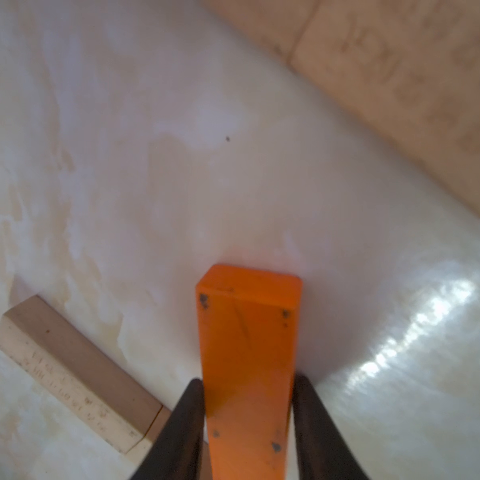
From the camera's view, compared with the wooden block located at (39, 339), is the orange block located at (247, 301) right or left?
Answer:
Right
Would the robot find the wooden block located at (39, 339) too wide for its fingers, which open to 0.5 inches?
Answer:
Yes
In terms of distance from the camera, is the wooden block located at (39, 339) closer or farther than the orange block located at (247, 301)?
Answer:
Farther
